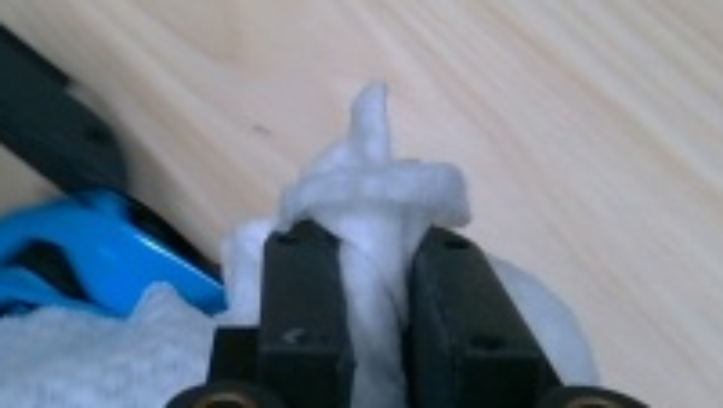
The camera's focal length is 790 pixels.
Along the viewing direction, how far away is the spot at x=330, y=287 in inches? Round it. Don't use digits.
three inches

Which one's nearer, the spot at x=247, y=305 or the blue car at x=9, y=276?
the spot at x=247, y=305

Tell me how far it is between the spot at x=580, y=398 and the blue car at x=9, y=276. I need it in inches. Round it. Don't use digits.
four inches

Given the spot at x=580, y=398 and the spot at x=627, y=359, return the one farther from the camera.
the spot at x=627, y=359

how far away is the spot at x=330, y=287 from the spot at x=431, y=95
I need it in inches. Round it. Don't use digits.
four inches

